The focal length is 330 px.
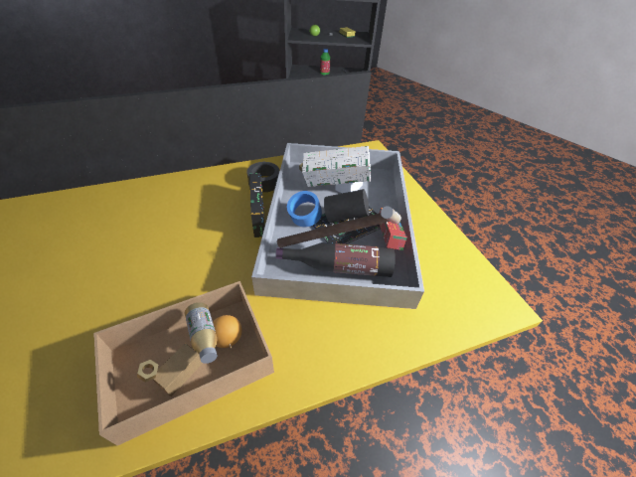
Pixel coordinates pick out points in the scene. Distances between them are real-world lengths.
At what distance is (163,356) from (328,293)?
1.261 feet

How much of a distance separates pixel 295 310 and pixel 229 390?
228mm

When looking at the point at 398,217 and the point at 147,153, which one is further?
the point at 147,153

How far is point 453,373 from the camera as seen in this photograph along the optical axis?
1.628m

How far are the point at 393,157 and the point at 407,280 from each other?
0.509m

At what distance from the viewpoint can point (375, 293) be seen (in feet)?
2.568

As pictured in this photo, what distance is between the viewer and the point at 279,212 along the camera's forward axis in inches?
40.88

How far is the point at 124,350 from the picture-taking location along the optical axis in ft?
2.341

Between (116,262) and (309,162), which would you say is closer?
(116,262)

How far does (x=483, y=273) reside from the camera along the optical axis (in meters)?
0.903

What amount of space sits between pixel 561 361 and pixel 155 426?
6.244ft

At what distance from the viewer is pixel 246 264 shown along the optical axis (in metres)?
0.892

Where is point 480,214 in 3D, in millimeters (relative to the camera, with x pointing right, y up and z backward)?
(1204, 180, -2461)

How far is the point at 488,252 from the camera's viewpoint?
219.3 cm

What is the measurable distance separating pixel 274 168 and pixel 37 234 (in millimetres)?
709

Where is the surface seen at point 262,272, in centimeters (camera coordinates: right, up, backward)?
(-14.2, -8.8, -85.6)

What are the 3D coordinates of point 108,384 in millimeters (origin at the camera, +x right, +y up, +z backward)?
(-401, -279, -636)

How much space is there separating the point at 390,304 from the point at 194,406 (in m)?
0.476

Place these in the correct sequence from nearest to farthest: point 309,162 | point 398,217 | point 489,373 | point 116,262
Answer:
1. point 398,217
2. point 116,262
3. point 309,162
4. point 489,373

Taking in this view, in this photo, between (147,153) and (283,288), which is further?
(147,153)

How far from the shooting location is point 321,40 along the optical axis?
82.97 inches

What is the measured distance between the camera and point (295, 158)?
121.9 centimetres

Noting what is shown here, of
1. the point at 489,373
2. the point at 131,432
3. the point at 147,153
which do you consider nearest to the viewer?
the point at 131,432
